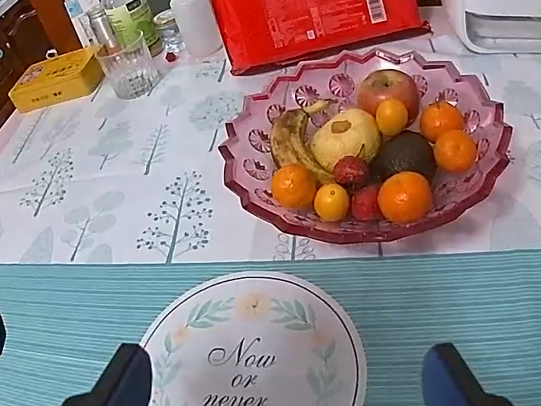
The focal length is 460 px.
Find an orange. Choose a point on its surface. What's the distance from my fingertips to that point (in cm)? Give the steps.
Where the fingertips would meet: at (290, 354), depth: about 12.9 cm
Orange: at (404, 199), depth: about 36.8 cm
Forward = object depth - fingertip depth = 36.8 - 12.9 = 23.9 cm
Right of the fingertips: about 9.5 cm
Down from the fingertips: about -5.9 cm
Total distance = sqrt(forward^2 + right^2 + down^2) = sqrt(23.9^2 + 9.5^2 + (-5.9)^2) = 26.4 cm
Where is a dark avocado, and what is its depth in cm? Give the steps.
Pixel: (408, 151)
Opposite edges: (378, 155), (434, 155)
Size in pixels = 434 - 378 = 56 px
Physical size: about 5.2 cm
Distance = focal length * physical size / size in pixels = 460 * 5.2 / 56 = 42.7 cm
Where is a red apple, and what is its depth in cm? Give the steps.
Pixel: (387, 82)
Opposite edges: (358, 87), (420, 97)
Size in pixels = sqrt((420 - 358)^2 + (97 - 87)^2) = 63 px
Physical size: about 6.4 cm
Distance = focal length * physical size / size in pixels = 460 * 6.4 / 63 = 46.7 cm
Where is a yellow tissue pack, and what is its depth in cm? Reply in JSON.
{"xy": [72, 76], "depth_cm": 69.9}
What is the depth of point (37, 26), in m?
1.673
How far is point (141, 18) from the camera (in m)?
0.699
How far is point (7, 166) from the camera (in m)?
0.649
